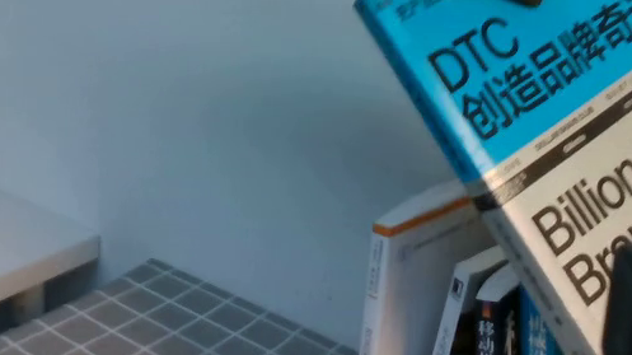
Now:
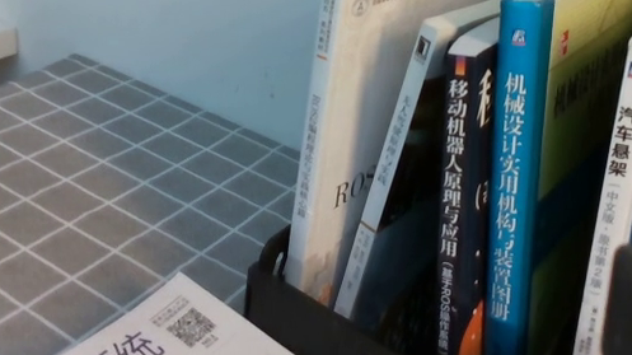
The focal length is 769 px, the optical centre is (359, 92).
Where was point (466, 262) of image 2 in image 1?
out of view
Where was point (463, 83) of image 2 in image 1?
[489, 324]
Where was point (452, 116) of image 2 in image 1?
[482, 351]
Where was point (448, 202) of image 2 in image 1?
out of view
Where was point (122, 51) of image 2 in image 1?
[194, 256]
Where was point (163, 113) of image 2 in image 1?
[231, 316]
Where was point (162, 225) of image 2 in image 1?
out of view
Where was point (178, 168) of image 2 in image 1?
out of view
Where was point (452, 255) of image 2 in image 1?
out of view
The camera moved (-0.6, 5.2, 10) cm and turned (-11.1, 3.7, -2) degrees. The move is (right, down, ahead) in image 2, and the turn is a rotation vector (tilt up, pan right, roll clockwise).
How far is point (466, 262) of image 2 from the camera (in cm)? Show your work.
Match in image 1: out of view, so can't triangulate
Depth ≈ 41.3 cm
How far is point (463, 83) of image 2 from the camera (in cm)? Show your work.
Match in image 1: (489, 324)
Lens distortion: small
With the camera's turn undone = (489, 324) rotated by (11.1, -3.7, 2) degrees = (429, 171)
Shift in y = 171 − 83 = 88 px
Pixels from centre = 171 − 92 = 79 px
Depth = (focal length × move down − pixels from centre × move ahead) / shift = (769 × 5.2 − 79 × 10) / 88 = (3998.8 − 790) / 88 = 3208.8 / 88 = 36.5 cm
